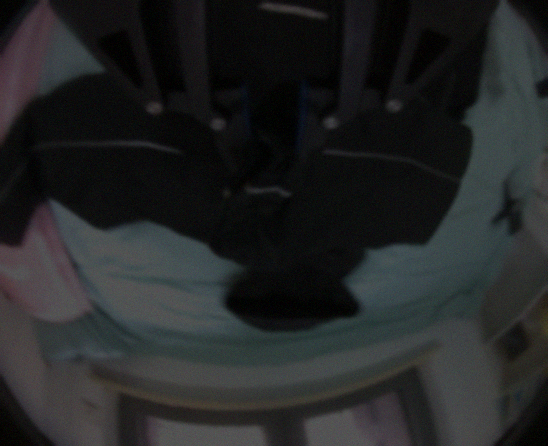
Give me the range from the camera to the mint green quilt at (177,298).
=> 0.394 metres.
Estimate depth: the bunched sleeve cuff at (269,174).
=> 0.098 metres.
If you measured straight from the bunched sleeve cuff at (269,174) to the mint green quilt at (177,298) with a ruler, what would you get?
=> 0.408 metres.
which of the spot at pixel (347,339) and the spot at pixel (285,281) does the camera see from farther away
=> The spot at pixel (347,339).
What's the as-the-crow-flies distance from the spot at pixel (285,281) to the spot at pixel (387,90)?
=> 0.349 metres.
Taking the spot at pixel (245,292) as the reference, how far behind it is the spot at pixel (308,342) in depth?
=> 0.189 metres.
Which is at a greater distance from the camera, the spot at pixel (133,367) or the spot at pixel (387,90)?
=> The spot at pixel (133,367).
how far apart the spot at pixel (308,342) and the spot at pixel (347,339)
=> 0.140 metres.
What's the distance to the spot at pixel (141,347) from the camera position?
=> 0.444 metres.
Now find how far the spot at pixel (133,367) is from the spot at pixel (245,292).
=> 0.548 metres.
